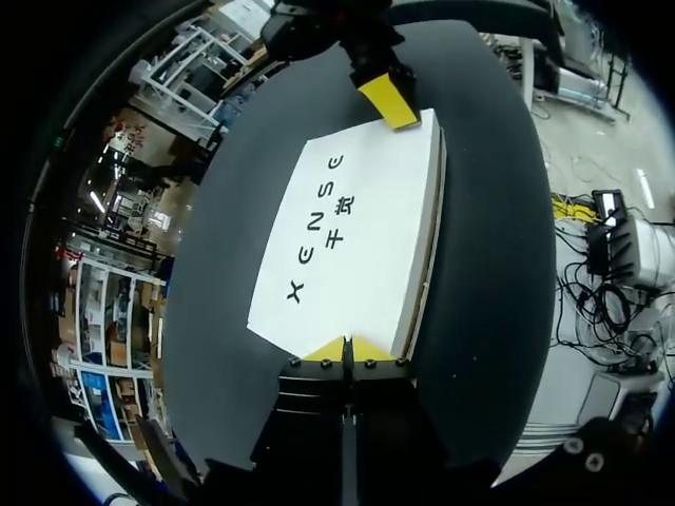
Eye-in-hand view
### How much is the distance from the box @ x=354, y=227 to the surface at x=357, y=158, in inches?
Somewhere around 2.4 inches.

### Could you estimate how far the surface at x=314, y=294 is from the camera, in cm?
Roughly 14.3 centimetres from the viewpoint.

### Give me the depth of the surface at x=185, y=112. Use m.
1.834 metres or so.

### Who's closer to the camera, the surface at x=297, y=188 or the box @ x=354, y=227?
The box @ x=354, y=227 is closer to the camera.

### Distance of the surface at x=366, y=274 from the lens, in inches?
Close to 5.1 inches.

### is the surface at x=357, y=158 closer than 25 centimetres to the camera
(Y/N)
Y.

